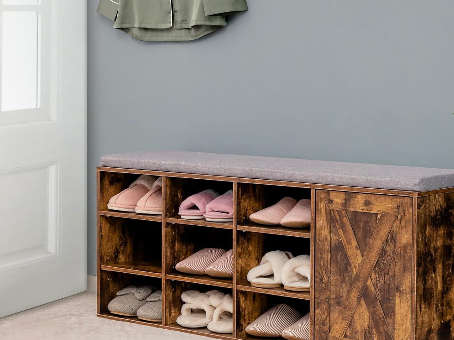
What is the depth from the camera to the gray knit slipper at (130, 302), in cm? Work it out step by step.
Edge pixels: (108, 310), (152, 287)
Physical size parallel to the image plane ≈ 19.8 cm
Size in the image = √((152 - 108)² + (310 - 287)²) = 50 px
Focal length ≈ 720 px
Distance = focal length × physical size / size in the image = 720 × 19.8 / 50 = 285.1 cm
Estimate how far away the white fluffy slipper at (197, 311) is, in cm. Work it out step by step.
Edge pixels: (180, 296), (225, 296)
Physical size parallel to the image plane ≈ 16.6 cm
Size in the image = 225 - 180 = 45 px
Distance = focal length × physical size / size in the image = 720 × 16.6 / 45 = 265.6 cm
